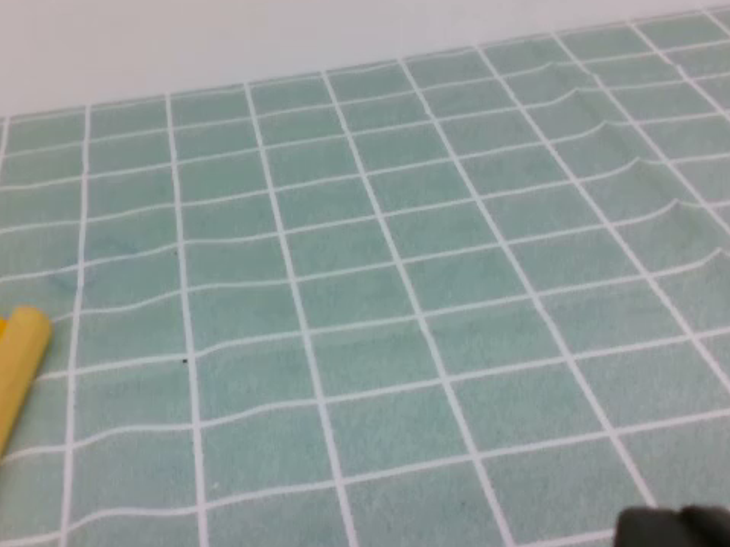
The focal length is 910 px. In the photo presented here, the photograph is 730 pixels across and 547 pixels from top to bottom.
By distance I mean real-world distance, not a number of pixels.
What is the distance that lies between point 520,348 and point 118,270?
180 mm

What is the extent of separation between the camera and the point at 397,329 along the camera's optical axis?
1.210 ft

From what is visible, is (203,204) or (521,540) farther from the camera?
(203,204)

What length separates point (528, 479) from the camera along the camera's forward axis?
0.31 m

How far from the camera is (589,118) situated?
0.49m

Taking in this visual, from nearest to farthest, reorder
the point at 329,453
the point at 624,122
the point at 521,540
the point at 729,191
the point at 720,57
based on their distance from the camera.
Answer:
1. the point at 521,540
2. the point at 329,453
3. the point at 729,191
4. the point at 624,122
5. the point at 720,57

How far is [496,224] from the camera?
0.42m

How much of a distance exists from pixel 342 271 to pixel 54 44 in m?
0.23

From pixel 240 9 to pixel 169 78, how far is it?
5.7 centimetres

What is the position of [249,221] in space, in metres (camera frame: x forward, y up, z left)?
(0.431, 0.025, 0.055)

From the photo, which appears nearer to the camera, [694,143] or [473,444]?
[473,444]

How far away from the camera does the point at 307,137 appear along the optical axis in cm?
49.0

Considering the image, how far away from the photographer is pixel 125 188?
0.46 m

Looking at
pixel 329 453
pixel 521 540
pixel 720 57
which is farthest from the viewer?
pixel 720 57

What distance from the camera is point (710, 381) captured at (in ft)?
1.12

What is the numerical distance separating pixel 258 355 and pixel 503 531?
120mm

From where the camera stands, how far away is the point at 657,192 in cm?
43.6

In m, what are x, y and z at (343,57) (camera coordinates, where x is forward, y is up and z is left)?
(0.547, 0.127, 0.013)

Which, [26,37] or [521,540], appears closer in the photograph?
[521,540]

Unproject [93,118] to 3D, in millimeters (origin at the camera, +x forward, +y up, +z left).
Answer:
(517, 88, 153)

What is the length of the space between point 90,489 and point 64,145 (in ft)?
0.81

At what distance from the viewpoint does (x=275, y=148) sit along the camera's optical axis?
0.48 meters

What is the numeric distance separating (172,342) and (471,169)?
0.579ft
